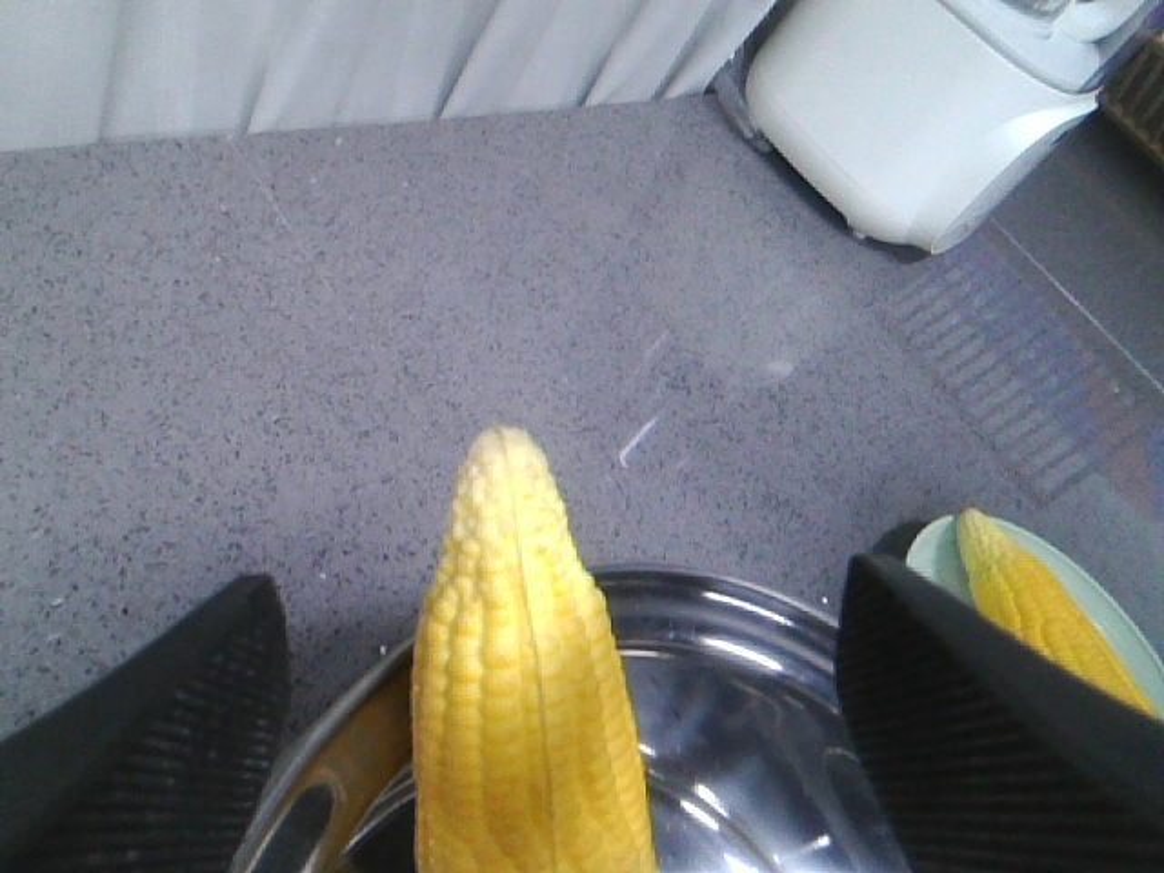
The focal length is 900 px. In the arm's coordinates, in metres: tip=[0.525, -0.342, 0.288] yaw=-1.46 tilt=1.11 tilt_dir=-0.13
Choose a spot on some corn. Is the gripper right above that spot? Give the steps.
Corn: at (528, 764)
Spot straight below the gripper: (412, 746)
Offset right in the image ≈ 0.018 m
Offset up in the image ≈ -0.003 m
Image right, in the arm's axes = (cos(yaw), sin(yaw)) = (cos(-1.46), sin(-1.46)) = (0.111, -0.994)
Image up, in the arm's axes = (-sin(yaw), cos(yaw)) = (0.994, 0.111)
Move = offset right · image right + offset up · image up = 0.018 · (0.111, -0.994) + (-0.003) · (0.994, 0.111) = (-0.001, -0.018) m
Goal = tip + move = (0.525, -0.342) + (-0.001, -0.018) = (0.524, -0.360) m
Distance to move = √((-0.001)² + (-0.018)²) = 0.018 m
Lined up (within 0.02 m)? 0.018 < 0.02, so yes
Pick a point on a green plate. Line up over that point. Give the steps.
Green plate: at (932, 555)
Spot straight below the gripper: (412, 746)
Offset right in the image ≈ 0.310 m
Offset up in the image ≈ 0.177 m
Image right, in the arm's axes = (cos(yaw), sin(yaw)) = (cos(-1.46), sin(-1.46)) = (0.111, -0.994)
Image up, in the arm's axes = (-sin(yaw), cos(yaw)) = (0.994, 0.111)
Move = offset right · image right + offset up · image up = 0.310 · (0.111, -0.994) + 0.177 · (0.994, 0.111) = (0.210, -0.288) m
Goal = tip + move = (0.525, -0.342) + (0.210, -0.288) = (0.735, -0.630) m
Distance to move = √(0.210² + (-0.288)²) = 0.356 m
Already lined up (within 0.02 m)? 0.356 ≥ 0.02, so no
